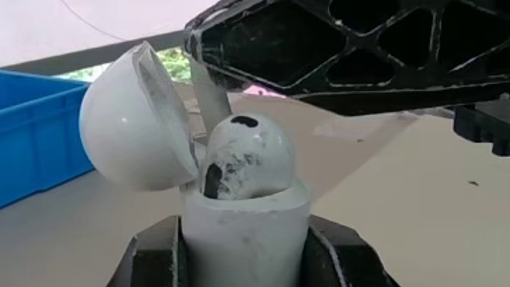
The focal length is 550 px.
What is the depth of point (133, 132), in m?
0.079
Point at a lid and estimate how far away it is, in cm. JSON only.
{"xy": [136, 121], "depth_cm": 7.9}
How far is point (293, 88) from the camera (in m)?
0.081
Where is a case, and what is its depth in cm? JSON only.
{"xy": [244, 269], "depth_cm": 7.9}
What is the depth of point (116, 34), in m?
0.924
